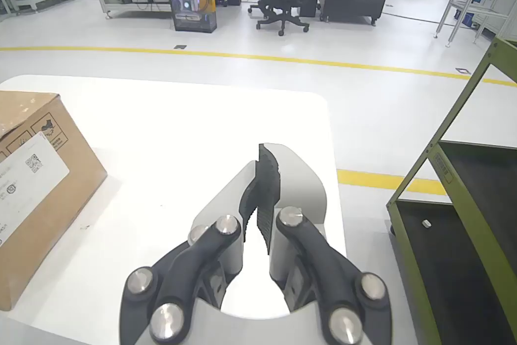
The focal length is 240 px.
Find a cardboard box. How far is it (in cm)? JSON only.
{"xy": [26, 170], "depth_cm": 20.8}
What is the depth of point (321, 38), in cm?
191.3
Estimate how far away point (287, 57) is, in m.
1.71
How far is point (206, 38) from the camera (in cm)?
191.1
